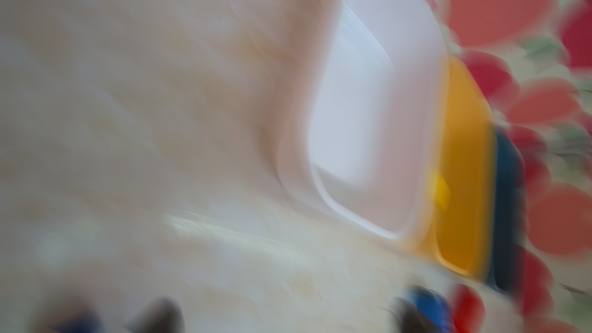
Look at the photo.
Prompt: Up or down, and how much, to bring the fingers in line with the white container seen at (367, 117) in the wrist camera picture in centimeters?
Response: 2.8 cm up

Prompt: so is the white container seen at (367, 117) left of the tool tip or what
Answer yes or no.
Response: no

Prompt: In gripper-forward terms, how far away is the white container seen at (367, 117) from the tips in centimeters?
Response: 22.4 cm

